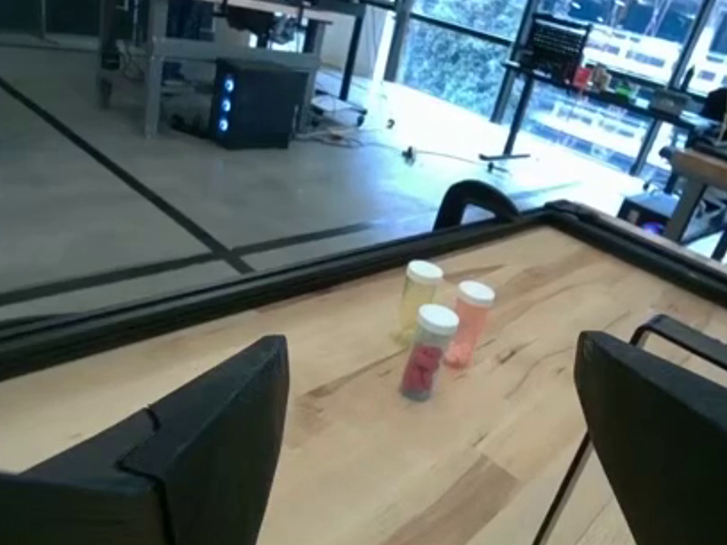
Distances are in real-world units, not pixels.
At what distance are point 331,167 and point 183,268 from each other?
1.475 meters

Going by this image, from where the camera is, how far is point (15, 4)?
3819 mm

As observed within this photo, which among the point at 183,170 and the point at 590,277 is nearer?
the point at 590,277

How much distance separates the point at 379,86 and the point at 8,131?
292.1 cm

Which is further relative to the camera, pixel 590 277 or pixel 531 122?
pixel 531 122

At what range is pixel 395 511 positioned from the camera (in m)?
0.301

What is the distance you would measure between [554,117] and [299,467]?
13.912 feet

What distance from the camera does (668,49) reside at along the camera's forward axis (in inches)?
138.35

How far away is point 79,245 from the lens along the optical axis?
1.962m

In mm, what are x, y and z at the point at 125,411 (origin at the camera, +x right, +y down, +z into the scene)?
(-129, 76, 320)

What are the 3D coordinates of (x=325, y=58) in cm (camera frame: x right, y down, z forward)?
(-28.9, -166.4, 445.0)

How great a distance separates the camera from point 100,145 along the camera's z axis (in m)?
2.810

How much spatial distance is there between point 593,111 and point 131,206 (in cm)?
311.8

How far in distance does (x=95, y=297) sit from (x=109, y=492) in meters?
1.843

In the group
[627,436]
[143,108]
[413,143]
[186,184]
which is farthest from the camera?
[413,143]

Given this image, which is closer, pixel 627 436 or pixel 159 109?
pixel 627 436

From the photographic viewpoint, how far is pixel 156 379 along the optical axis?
351 mm

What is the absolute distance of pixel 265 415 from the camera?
9.1 cm

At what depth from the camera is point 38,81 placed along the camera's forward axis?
3443 mm

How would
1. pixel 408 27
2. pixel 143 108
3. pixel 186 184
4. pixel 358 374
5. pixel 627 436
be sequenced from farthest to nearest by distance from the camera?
1. pixel 408 27
2. pixel 143 108
3. pixel 186 184
4. pixel 358 374
5. pixel 627 436

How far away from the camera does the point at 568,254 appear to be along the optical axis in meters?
0.700

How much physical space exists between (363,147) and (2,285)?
7.972 ft

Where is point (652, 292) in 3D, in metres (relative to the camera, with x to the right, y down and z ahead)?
(0.333, 0.022, 0.655)
